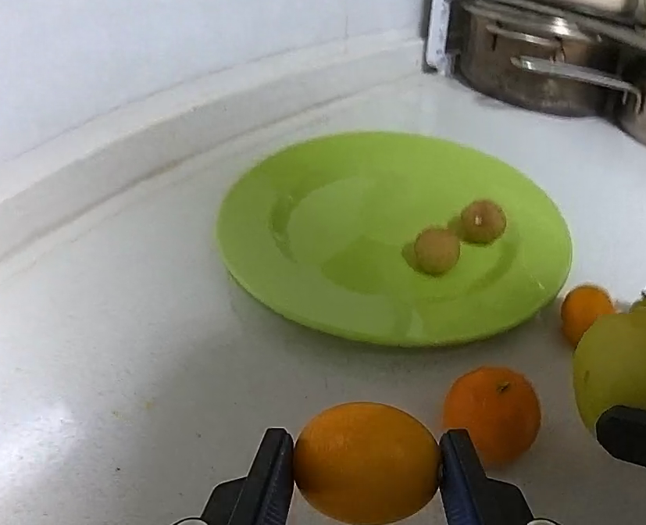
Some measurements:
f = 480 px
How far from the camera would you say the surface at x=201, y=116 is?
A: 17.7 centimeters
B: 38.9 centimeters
B: 38.9 centimeters
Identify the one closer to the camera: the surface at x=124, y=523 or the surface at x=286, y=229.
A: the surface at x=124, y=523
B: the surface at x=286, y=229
A: the surface at x=124, y=523
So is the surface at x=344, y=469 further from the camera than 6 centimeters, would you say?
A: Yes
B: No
A: Yes
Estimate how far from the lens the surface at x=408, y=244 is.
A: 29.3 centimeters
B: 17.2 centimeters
A: 29.3 centimeters
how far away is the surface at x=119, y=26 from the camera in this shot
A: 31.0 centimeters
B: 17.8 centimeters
A: 31.0 centimeters
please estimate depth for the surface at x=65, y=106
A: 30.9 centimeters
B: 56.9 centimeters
A: 30.9 centimeters
